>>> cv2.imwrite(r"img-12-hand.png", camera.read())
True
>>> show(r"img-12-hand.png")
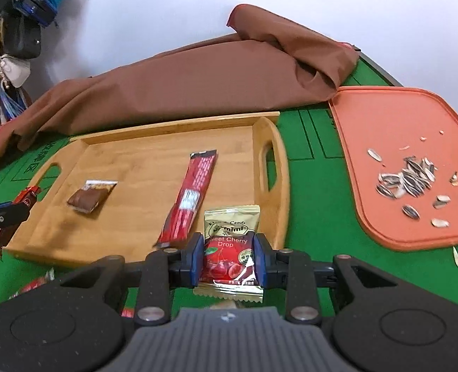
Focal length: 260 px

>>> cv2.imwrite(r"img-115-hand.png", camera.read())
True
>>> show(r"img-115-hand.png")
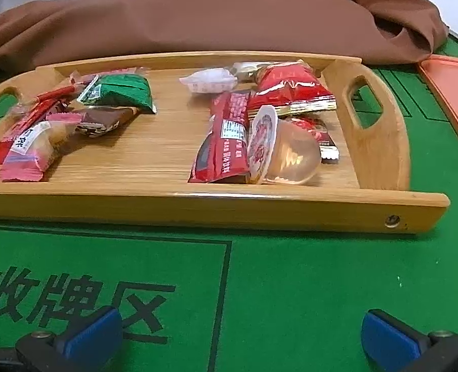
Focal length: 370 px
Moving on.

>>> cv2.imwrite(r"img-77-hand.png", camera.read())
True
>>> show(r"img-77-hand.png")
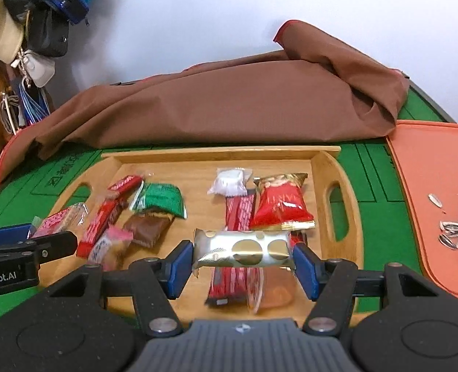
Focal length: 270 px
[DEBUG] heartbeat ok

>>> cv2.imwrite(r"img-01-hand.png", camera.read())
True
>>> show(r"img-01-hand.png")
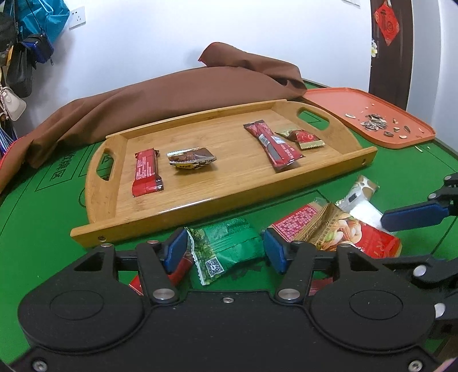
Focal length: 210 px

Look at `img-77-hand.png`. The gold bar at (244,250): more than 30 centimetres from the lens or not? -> nope
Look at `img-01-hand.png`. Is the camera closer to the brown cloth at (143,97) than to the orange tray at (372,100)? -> yep
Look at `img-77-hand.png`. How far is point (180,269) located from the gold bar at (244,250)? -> They're about 4.4 centimetres apart.
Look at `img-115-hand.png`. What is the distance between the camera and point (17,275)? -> Its depth is about 18.3 centimetres.
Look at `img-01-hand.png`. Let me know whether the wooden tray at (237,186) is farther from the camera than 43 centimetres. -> nope
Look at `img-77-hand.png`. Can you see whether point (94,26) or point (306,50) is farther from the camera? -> It's point (94,26).
